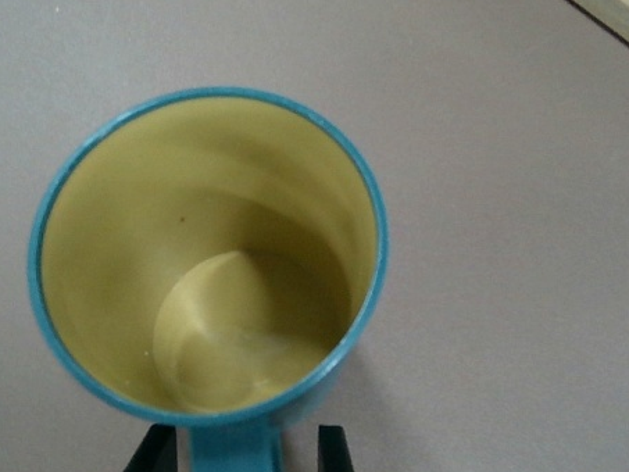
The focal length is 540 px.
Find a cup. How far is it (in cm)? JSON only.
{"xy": [206, 250], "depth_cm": 21.2}
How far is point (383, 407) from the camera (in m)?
0.199
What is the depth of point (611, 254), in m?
0.217
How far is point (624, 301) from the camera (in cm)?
21.0
